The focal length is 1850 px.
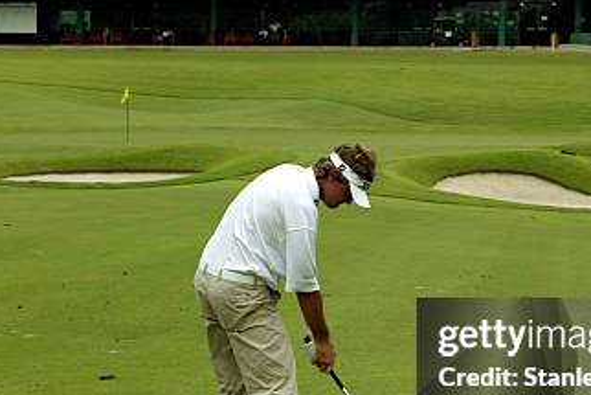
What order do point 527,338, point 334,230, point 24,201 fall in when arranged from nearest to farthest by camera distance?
point 527,338, point 334,230, point 24,201

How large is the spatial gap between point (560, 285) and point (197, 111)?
40197mm

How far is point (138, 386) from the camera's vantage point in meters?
13.4

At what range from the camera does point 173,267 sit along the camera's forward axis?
19.3 metres

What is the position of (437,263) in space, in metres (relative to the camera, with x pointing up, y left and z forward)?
(-0.71, -1.53, 19.88)

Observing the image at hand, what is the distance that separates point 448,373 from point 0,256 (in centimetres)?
1199

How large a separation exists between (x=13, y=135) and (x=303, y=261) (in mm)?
36972

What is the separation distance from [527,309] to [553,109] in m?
50.1

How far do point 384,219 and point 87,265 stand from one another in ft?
19.8

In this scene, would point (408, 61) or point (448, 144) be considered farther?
point (408, 61)

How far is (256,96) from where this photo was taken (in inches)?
2471

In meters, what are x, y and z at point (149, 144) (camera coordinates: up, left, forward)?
(1.18, 3.25, 41.19)

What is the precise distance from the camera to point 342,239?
21.9 m

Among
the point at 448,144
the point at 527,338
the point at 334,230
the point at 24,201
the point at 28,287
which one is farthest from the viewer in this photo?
the point at 448,144

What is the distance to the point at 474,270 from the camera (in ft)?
63.6

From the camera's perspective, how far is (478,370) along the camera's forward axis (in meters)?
9.18

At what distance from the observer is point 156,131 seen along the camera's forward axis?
157ft

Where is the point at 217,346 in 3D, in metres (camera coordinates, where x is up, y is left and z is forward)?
(-0.82, 0.43, 10.16)

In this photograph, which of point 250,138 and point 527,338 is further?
point 250,138

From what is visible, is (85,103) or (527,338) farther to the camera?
(85,103)

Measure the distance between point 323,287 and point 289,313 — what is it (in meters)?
0.96

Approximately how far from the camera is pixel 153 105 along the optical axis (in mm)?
59608

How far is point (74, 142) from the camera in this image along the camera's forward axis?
42615mm
